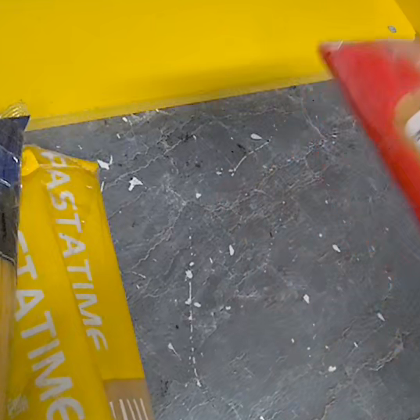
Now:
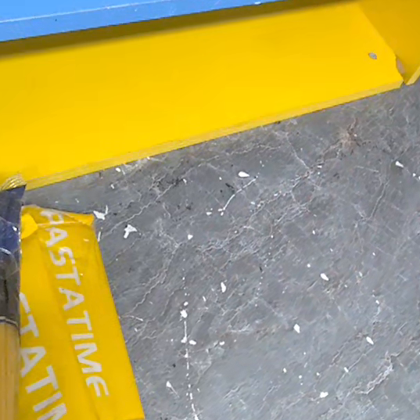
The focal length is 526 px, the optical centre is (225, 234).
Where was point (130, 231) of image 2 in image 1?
[135, 183]
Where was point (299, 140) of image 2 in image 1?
[314, 107]
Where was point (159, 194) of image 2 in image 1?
[168, 148]
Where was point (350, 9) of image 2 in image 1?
out of view
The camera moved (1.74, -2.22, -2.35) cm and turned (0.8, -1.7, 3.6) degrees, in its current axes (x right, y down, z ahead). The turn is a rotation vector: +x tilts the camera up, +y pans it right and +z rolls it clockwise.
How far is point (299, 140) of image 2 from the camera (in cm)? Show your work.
Match in image 1: (314, 107)
Lens distortion: small, but non-square pixels can throw off triangulation
Depth ≈ 48.2 cm
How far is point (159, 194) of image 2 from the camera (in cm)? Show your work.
Match in image 1: (168, 148)
Lens distortion: small, but non-square pixels can throw off triangulation
Depth ≈ 41.4 cm
